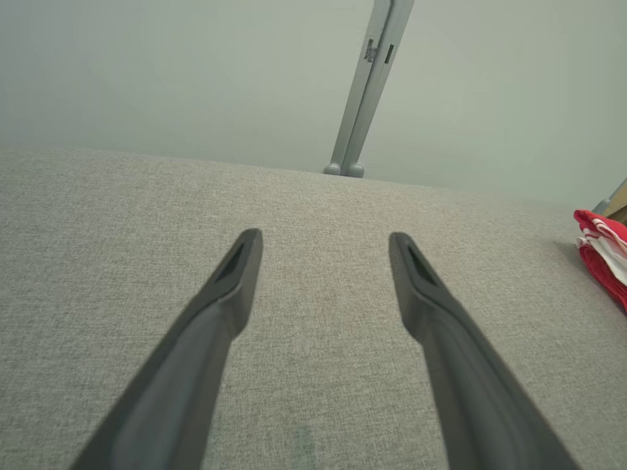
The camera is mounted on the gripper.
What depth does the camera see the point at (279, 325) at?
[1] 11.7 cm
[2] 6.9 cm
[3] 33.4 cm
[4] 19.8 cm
4
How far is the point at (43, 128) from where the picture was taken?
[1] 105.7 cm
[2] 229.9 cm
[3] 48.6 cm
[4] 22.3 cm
3
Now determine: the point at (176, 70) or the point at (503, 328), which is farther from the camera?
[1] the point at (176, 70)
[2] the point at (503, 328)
1
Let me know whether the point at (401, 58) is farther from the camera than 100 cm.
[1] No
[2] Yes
1
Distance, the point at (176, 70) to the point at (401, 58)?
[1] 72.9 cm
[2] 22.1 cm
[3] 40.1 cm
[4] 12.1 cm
3
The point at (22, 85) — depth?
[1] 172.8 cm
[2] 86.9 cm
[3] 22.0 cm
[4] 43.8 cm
4
